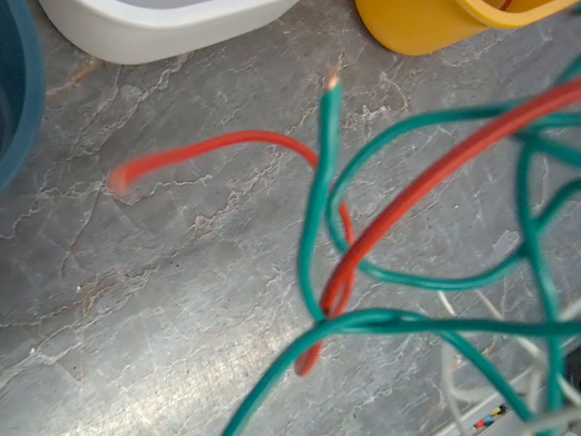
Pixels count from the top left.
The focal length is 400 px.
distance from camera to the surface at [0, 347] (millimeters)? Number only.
155
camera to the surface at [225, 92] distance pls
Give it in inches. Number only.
8.8
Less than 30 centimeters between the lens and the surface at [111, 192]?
Yes.
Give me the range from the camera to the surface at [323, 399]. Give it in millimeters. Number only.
245
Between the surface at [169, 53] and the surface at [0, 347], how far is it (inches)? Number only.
5.9
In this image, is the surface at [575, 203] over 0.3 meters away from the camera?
Yes.
